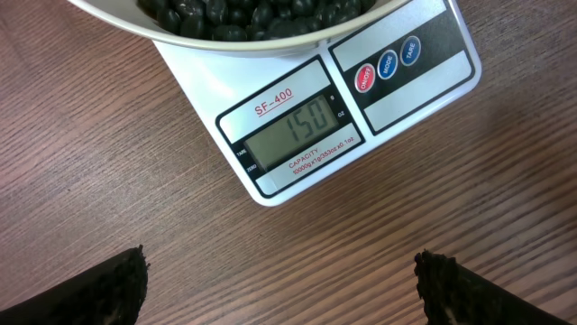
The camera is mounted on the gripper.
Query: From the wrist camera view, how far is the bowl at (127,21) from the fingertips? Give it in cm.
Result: 8.6 centimeters.
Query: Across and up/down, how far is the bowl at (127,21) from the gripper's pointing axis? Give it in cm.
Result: 4.3 centimeters left, then 7.2 centimeters up.
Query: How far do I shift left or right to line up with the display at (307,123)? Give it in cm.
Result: 1.1 centimeters right.
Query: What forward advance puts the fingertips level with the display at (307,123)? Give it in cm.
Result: 8.7 centimeters.
